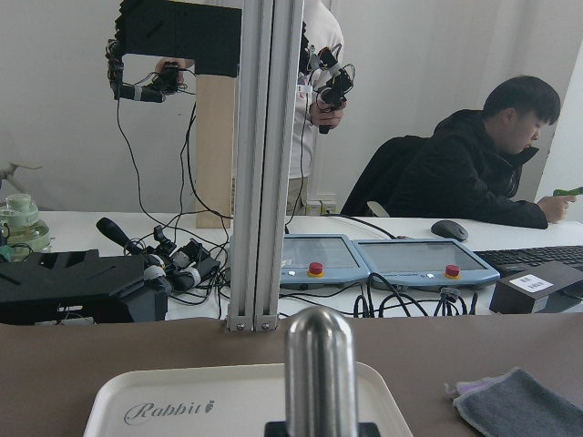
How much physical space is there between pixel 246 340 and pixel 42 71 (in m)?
2.180

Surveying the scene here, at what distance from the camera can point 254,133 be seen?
0.472 meters

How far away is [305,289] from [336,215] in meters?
0.481

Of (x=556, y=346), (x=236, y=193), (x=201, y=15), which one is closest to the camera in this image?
(x=236, y=193)

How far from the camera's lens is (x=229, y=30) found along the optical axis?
973 mm

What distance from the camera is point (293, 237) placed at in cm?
105.6

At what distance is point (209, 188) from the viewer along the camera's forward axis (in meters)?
1.115

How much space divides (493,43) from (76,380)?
8.023 feet

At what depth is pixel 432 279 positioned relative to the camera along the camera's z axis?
910 mm

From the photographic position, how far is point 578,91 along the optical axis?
6.132ft

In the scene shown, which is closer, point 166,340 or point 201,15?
point 166,340

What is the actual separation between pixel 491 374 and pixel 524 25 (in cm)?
209.1

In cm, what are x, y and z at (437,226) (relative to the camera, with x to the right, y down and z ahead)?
(43.1, 1.5, 125.3)

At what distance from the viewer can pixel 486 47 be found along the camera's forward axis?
7.424ft

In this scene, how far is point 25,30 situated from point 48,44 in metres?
0.116

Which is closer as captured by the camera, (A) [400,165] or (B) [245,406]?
(B) [245,406]

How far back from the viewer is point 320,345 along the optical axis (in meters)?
0.115

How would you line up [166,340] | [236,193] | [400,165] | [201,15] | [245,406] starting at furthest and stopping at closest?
[400,165]
[201,15]
[166,340]
[236,193]
[245,406]

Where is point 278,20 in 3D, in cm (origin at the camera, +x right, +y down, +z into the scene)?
(-1.4, -20.6, 43.5)

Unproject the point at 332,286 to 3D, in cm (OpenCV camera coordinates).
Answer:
(8.5, 13.8, 89.4)

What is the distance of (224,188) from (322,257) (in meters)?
0.337

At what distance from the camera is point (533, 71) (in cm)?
201.3
